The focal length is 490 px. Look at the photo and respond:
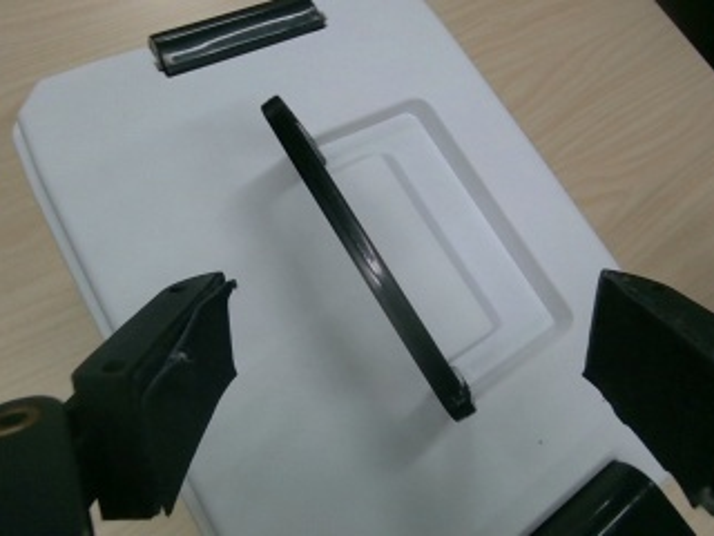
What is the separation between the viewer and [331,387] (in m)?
0.150

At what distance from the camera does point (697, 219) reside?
398 millimetres

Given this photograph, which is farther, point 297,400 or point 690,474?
point 297,400

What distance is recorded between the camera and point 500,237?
17.9cm

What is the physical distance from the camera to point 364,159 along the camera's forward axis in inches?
6.99

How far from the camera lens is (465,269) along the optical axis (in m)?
0.172

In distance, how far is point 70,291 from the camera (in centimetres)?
27.8

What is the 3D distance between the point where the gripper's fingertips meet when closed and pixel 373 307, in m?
0.047

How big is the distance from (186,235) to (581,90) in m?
0.387

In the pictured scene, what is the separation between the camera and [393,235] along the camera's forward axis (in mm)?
170

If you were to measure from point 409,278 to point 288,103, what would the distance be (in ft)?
0.254

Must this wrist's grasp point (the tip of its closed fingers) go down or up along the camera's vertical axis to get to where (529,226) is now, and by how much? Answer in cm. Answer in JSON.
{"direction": "up", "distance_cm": 2.3}

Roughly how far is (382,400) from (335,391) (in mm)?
15

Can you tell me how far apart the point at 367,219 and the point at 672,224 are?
1.112 ft

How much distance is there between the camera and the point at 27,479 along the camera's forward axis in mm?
54

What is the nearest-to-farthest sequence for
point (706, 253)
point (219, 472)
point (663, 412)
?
point (663, 412) → point (219, 472) → point (706, 253)

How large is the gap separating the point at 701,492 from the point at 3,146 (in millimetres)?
365

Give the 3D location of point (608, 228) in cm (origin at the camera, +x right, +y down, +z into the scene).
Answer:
(19.6, -3.0, 37.5)

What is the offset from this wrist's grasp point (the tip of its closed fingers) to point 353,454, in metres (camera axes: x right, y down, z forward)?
(-0.012, 0.049, 0.032)

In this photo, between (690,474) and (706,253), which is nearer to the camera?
(690,474)

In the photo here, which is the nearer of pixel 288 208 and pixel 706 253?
pixel 288 208

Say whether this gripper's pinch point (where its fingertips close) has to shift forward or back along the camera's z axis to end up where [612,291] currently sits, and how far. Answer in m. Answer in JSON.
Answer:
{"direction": "back", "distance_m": 0.024}

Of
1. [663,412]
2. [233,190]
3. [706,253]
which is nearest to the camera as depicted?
[663,412]

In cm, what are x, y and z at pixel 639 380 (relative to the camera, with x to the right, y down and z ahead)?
(4.9, 2.0, 8.3)

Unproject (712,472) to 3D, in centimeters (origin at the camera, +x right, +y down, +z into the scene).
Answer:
(5.1, 2.9, 6.8)

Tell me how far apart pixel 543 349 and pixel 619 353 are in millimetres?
82

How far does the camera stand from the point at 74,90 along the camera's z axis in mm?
165
